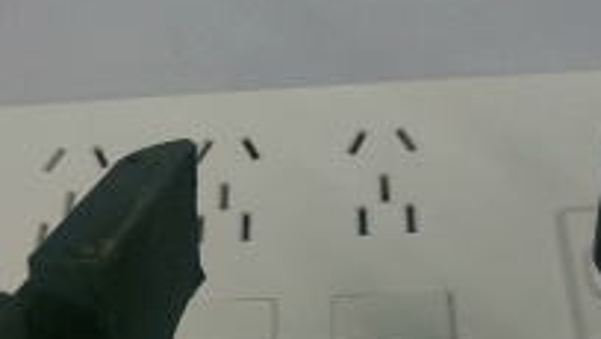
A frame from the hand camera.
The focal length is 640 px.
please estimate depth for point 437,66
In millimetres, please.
216 mm or so.
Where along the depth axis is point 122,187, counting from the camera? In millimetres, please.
I'd say 87 mm.
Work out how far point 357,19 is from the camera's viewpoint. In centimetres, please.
It's roughly 22.8 cm from the lens.
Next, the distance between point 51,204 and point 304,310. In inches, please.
Close to 3.1 in.
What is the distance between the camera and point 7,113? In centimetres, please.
It's roughly 20.1 cm from the lens.
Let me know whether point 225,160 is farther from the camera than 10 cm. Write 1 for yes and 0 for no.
1
